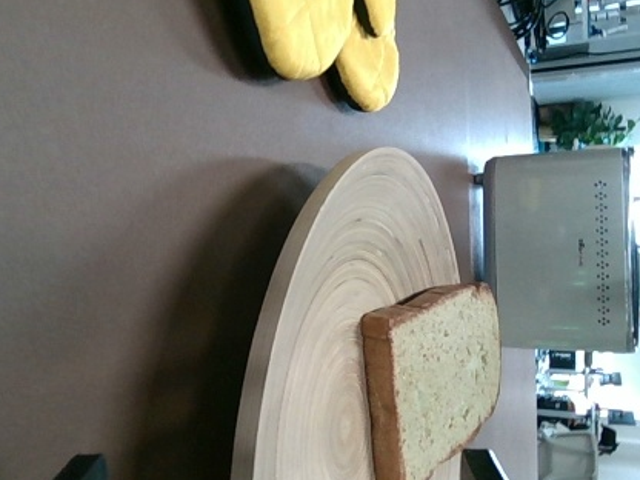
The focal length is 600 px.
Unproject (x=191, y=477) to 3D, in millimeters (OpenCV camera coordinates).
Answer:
(-48, 88, 221)

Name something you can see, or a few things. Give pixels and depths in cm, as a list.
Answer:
- toaster [562,246]: 71.0 cm
- plate [320,370]: 28.7 cm
- bread [433,383]: 37.0 cm

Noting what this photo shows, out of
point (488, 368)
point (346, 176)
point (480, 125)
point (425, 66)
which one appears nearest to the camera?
point (346, 176)

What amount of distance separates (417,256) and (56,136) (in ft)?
0.894

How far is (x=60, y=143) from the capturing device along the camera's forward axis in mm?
172

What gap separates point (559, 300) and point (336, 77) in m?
0.481

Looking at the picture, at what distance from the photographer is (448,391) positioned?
39.2 cm

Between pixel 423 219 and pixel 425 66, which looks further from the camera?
pixel 425 66

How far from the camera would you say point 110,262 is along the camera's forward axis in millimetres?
188

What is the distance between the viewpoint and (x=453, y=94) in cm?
65.5

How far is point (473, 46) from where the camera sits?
0.781 meters

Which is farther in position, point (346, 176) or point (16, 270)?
point (346, 176)

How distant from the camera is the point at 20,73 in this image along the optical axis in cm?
16.0

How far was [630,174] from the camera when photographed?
27.62 inches

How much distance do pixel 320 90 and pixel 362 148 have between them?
0.069m

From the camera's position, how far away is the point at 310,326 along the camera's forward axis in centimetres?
27.3

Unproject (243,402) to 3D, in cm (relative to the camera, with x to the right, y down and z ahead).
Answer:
(-2.4, 5.2, 19.1)

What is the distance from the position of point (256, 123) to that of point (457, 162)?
445 mm
